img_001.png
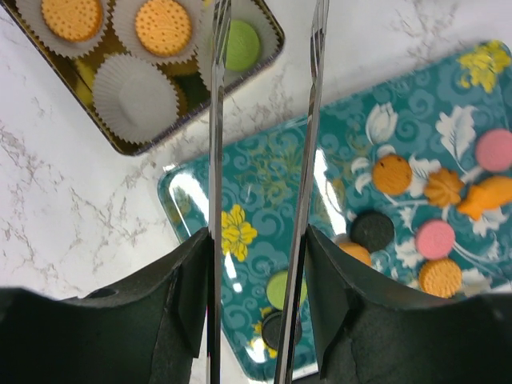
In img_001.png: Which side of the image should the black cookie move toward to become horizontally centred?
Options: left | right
left

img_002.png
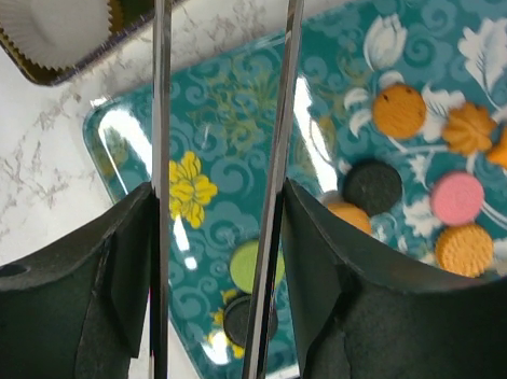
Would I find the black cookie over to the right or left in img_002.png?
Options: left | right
right

